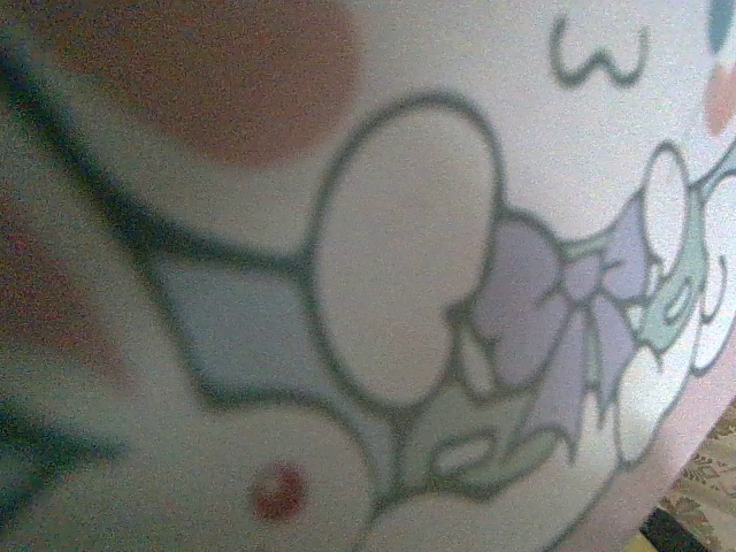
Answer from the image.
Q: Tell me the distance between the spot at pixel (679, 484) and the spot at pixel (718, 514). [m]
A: The actual distance between the spot at pixel (679, 484) and the spot at pixel (718, 514) is close to 0.040 meters.
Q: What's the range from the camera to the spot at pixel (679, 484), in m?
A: The estimated depth of the spot at pixel (679, 484) from the camera is 0.510 meters.
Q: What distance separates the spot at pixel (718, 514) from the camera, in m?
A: The z-distance from the camera to the spot at pixel (718, 514) is 0.481 meters.
